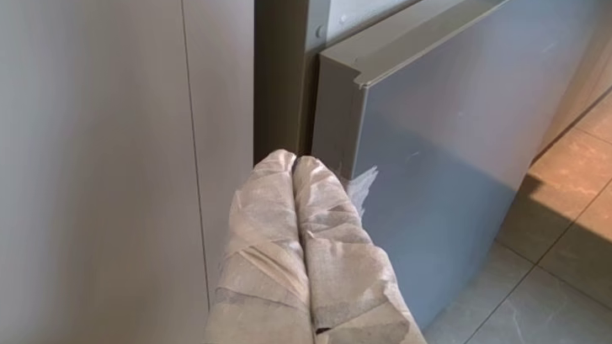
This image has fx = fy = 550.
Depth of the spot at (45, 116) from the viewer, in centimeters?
31.8
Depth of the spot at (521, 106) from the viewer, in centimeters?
80.3
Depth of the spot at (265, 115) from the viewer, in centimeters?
51.9
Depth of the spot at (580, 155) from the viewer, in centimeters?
167.9
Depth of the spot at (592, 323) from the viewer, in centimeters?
125.1
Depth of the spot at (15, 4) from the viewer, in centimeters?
27.3
